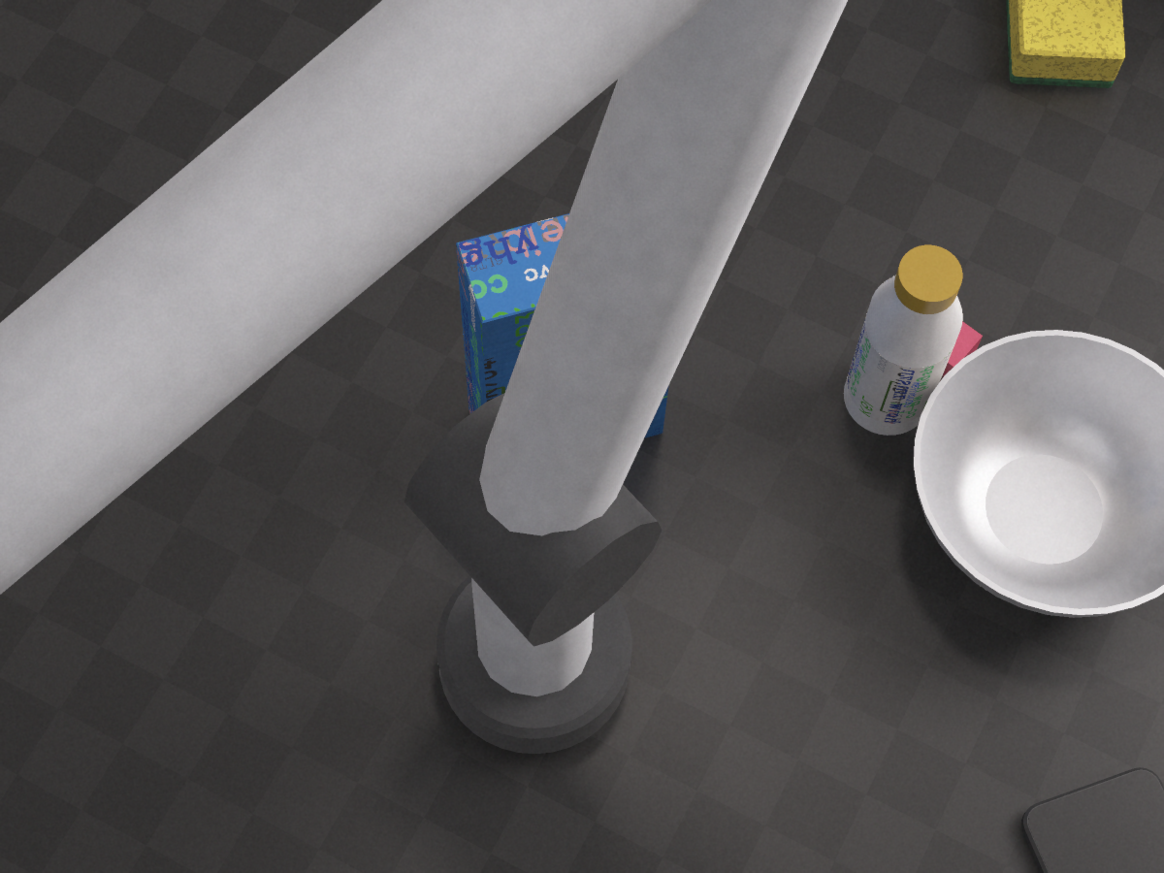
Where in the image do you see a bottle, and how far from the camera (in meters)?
(905, 341), 1.001 meters

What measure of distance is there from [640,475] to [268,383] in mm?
201

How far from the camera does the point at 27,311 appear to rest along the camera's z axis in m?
0.550

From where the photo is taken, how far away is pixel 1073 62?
1159mm

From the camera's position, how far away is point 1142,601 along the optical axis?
99.7 centimetres

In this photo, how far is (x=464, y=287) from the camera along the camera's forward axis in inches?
37.26

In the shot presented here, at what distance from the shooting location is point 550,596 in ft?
2.675

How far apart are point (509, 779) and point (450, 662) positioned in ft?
0.216

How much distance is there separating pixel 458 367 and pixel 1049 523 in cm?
31.6

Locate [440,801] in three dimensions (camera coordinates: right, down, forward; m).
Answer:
(-0.068, 0.176, 1.011)

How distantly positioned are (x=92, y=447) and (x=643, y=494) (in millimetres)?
556

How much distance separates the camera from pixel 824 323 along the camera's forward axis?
111.8cm

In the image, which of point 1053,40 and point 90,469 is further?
point 1053,40

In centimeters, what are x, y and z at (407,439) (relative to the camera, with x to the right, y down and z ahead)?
(-9.0, 0.2, 108.7)

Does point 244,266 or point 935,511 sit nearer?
point 244,266

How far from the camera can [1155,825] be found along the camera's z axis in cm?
100.3

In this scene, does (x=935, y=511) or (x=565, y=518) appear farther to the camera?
(x=935, y=511)

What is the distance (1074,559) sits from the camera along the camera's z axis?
1062 millimetres
